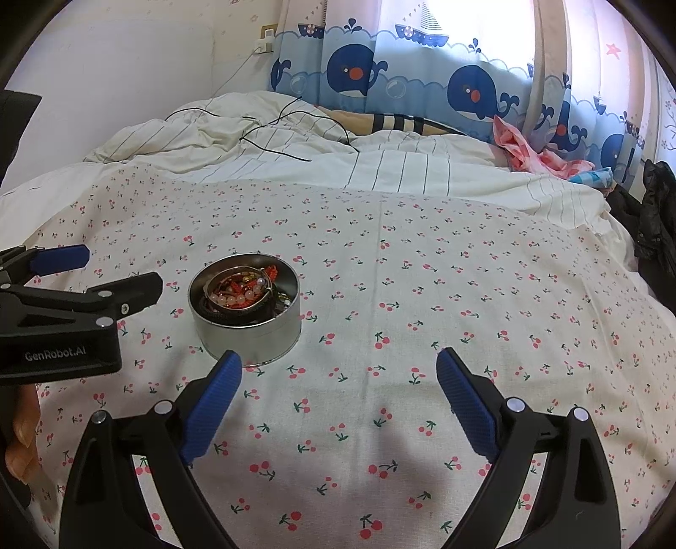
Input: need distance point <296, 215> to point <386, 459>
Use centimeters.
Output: 34.2 cm
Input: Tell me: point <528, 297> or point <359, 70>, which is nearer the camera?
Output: Point <528, 297>
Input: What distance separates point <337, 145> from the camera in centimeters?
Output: 69.6 cm
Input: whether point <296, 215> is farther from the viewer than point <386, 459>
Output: Yes
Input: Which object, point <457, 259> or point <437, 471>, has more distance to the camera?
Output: Point <457, 259>
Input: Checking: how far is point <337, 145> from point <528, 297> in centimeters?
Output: 65.8 cm
